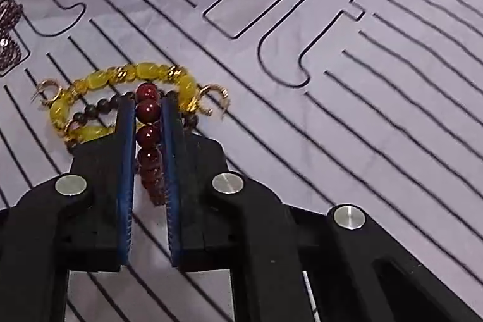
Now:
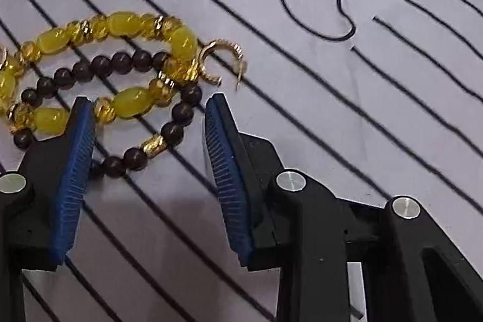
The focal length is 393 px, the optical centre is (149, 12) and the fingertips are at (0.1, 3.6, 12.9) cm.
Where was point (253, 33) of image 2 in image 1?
[237, 81]
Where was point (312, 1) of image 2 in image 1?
[280, 59]
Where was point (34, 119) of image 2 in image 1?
[81, 133]
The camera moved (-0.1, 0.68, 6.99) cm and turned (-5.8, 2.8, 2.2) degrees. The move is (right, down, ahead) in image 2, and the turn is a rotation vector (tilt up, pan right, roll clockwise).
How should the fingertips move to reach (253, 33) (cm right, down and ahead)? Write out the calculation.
Match in image 1: (237, 81)
Lens distortion: small
Corrected for the turn = (237, 81) rotated by (5.8, -2.8, -2.2) degrees = (218, 37)
Shift in x = 218 - 253 = -35 px
Pixels from centre = 218 - 149 = 69 px
Depth = (focal length * move right - pixels from centre * move ahead) / shift = (393 * (-0.1) - 69 * 6.99) / (-35) = (-39.3 - 482.31) / (-35) = -521.61 / (-35) = 14.9 cm
Right of the camera: about 4.1 cm
Down from the camera: about 0.8 cm
From the fingertips = (right, down, depth) - fingertips = (4.1, 0.8, 14.9) - (0.1, 3.6, 12.9) = (4.0, -2.8, 2.0) cm
Is that point where the fingertips would close? no
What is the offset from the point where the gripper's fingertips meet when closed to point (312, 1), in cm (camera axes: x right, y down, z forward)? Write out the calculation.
Match in image 1: (280, 59)
Lens distortion: large, but it has little effect on this depth
Corrected for the turn = (280, 59) rotated by (5.8, -2.8, -2.2) degrees = (259, 14)
Shift in x = 259 - 312 = -53 px
Pixels from centre = 259 - 149 = 110 px
Depth = (focal length * move right - pixels from centre * move ahead) / shift = (393 * (-0.1) - 110 * 6.99) / (-53) = (-39.3 - 768.9) / (-53) = -808.2 / (-53) = 15.2 cm
Right of the camera: about 6.7 cm
Down from the camera: about -0.5 cm
From the fingertips = (right, down, depth) - fingertips = (6.7, -0.5, 15.2) - (0.1, 3.6, 12.9) = (6.6, -4.1, 2.3) cm
Is that point where the fingertips would close? no
